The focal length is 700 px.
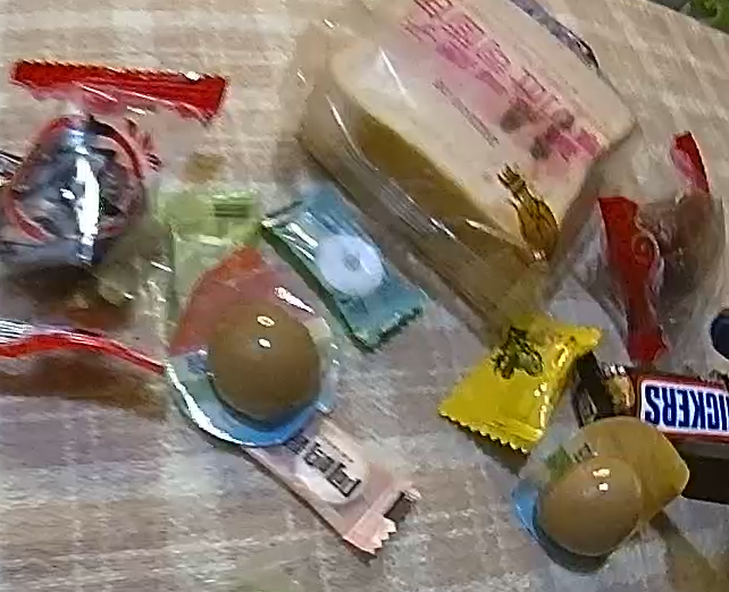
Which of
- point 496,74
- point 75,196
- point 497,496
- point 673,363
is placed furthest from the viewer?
point 673,363

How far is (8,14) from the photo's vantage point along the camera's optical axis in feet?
0.65

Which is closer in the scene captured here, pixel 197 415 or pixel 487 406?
pixel 197 415

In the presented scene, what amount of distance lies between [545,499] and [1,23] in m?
0.22

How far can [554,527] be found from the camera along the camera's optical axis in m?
0.17

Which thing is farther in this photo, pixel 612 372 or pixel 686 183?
pixel 686 183

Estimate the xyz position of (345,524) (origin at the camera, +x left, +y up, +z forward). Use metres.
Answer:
(0.004, -0.051, 0.152)

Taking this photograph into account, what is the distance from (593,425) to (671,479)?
0.087 feet

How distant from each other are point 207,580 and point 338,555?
0.03m

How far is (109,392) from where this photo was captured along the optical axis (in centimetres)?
15.1

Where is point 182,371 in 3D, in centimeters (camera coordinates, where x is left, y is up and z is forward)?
(4.2, -1.7, 15.8)

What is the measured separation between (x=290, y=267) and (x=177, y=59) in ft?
0.27

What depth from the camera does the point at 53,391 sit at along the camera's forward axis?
0.15 metres

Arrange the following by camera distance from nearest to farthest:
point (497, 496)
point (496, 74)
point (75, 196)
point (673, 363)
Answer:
point (75, 196), point (497, 496), point (496, 74), point (673, 363)

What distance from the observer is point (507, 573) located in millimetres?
165

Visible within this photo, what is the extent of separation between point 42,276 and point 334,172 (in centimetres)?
8.7

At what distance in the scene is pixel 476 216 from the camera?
17.8cm

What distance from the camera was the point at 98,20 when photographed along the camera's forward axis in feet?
0.68

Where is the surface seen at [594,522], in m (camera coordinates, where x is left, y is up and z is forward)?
(-0.060, -0.054, 0.166)

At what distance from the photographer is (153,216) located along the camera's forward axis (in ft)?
0.53

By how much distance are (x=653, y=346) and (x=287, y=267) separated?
4.73 inches

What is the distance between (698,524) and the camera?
198 millimetres

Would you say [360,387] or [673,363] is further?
[673,363]
